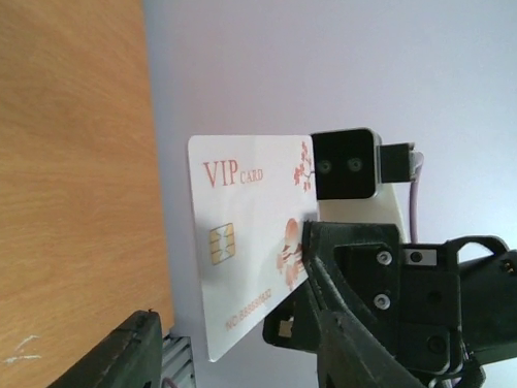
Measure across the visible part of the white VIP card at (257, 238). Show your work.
Actual size ~ 5.3 cm
Edges: (249, 136), (264, 317)
Size in pixels = sqrt((264 - 249)**2 + (317 - 136)**2) = 182 px
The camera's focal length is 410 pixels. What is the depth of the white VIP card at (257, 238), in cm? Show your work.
Distance from the camera = focal length * actual size / size in pixels = 410 * 5.3 / 182 = 11.9 cm
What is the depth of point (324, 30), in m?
0.746
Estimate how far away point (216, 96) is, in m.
0.785
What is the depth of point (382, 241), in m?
0.189
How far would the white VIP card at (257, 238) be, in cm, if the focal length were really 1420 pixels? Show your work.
Distance from the camera = focal length * actual size / size in pixels = 1420 * 5.3 / 182 = 41.4 cm
